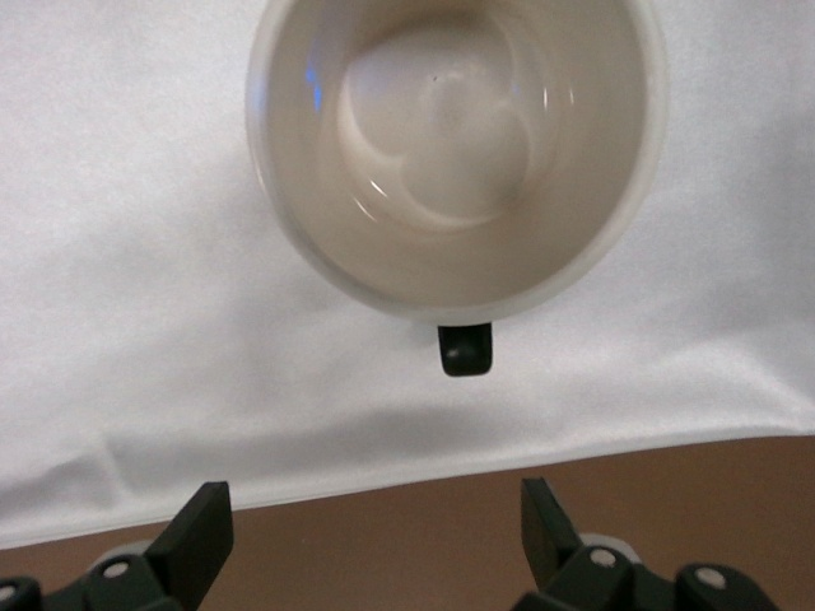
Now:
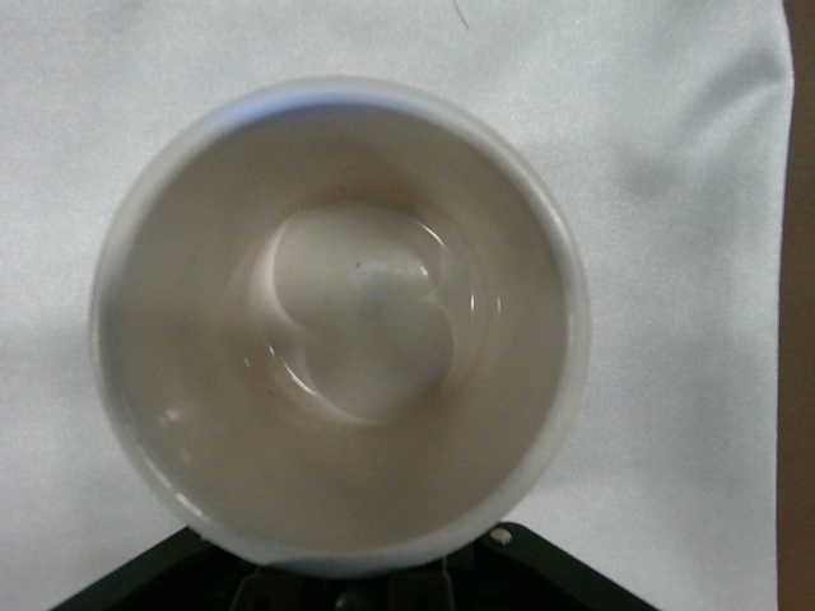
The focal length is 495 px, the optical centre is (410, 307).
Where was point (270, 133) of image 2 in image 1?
out of view
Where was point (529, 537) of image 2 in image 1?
on the gripper
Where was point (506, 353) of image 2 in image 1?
[573, 62]
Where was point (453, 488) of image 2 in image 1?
[539, 200]
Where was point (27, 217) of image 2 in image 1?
[102, 28]
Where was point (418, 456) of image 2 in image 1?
[502, 179]
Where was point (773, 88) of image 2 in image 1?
out of view
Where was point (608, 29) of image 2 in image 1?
out of view
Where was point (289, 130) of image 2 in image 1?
out of view
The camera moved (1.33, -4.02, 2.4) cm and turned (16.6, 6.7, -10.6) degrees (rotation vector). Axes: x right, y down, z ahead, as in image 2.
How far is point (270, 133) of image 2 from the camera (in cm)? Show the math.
In image 1: out of view, so can't triangulate
Estimated depth ≈ 15.5 cm
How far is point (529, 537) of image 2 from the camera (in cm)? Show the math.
In image 1: it moves with the camera, so can't triangulate
Estimated depth ≈ 11.2 cm
